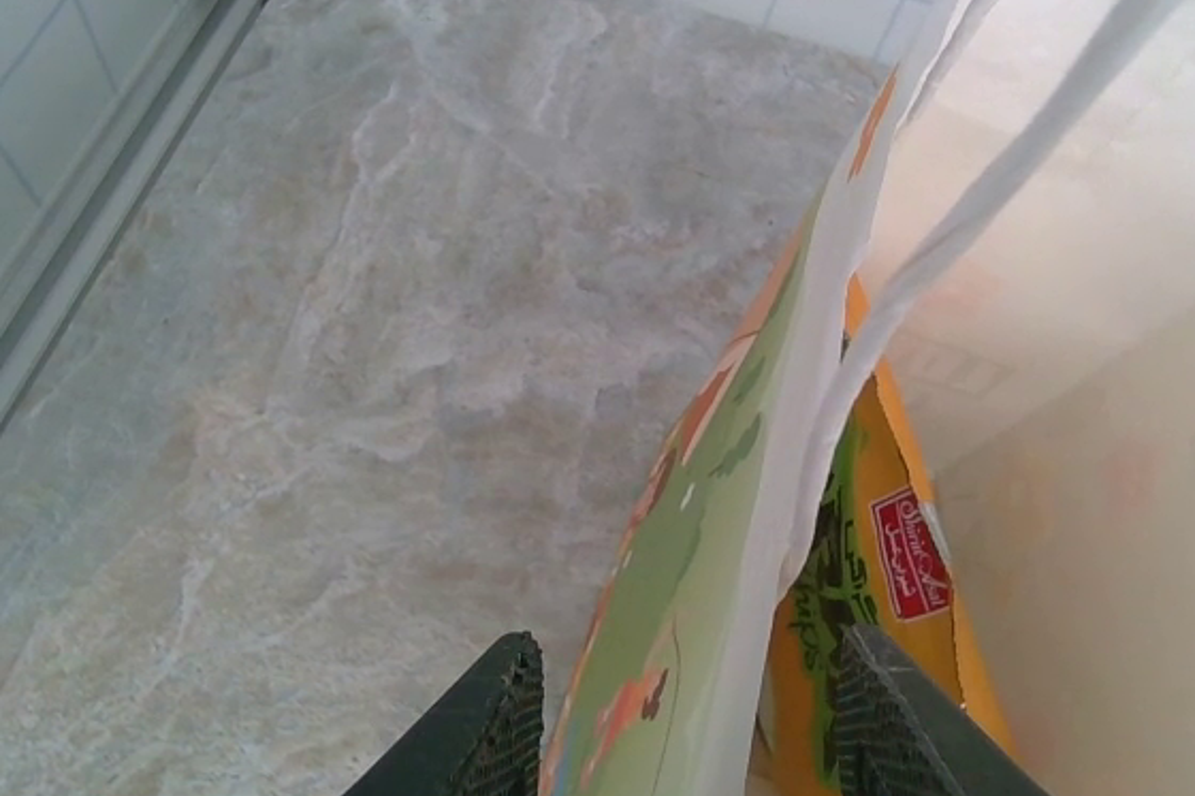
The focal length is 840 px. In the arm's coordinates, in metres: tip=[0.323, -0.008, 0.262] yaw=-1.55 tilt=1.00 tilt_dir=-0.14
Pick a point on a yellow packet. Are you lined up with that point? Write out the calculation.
Yellow packet: pixel (886, 575)
Spot straight below the gripper: (534, 788)
Offset right in the image: about 0.079 m
Offset up in the image: about 0.044 m
Image right, in the arm's axes = (cos(yaw), sin(yaw)) = (cos(-1.55), sin(-1.55)) = (0.021, -1.000)
Image up, in the arm's axes = (-sin(yaw), cos(yaw)) = (1.000, 0.021)
Move = offset right * image right + offset up * image up = 0.079 * (0.021, -1.000) + 0.044 * (1.000, 0.021) = (0.046, -0.078) m
Goal = tip + move = (0.323, -0.008) + (0.046, -0.078) = (0.369, -0.086) m
Length of the move = sqrt(0.046^2 + (-0.078)^2) = 0.091 m
Lined up (within 0.02 m)? 0.091 >= 0.02, so no
